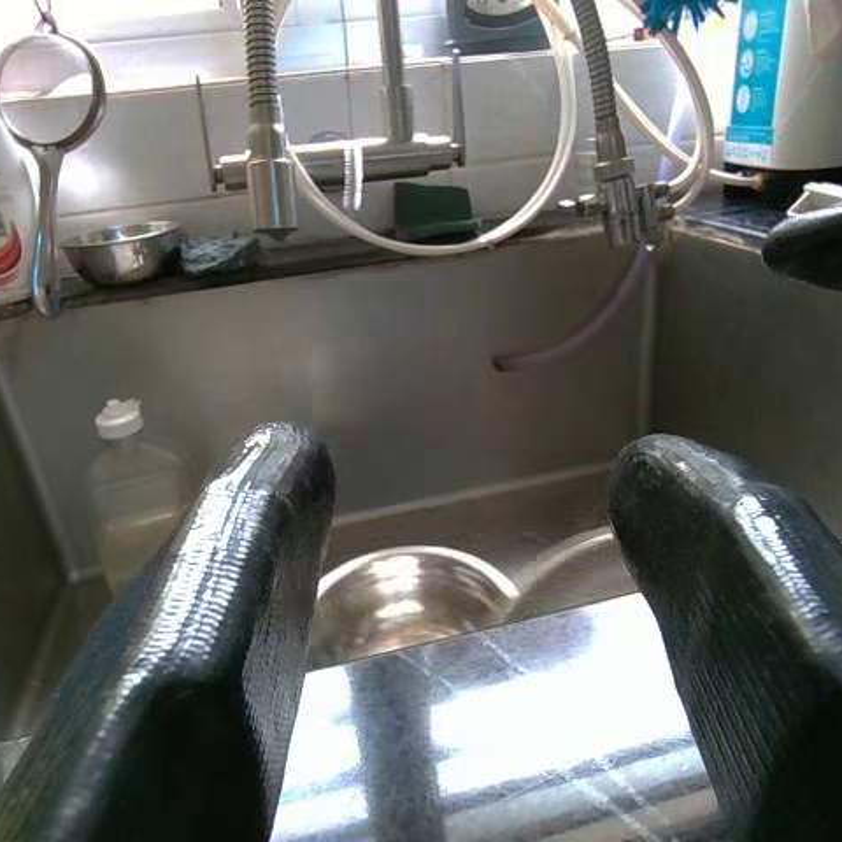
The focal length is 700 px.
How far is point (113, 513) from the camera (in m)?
0.49
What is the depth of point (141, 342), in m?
0.52
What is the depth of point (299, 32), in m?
0.52
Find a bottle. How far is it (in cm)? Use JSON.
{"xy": [137, 481], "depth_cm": 48.6}
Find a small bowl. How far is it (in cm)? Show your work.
Position in the image: (118, 255)
Opposite edges: (72, 265), (179, 243)
Size in the image = √((179 − 72)² + (265 − 243)²) = 109 px
Real size ≈ 7.5 cm
Depth = focal length × real size / size in the image = 700 × 7.5 / 109 = 48.2 cm
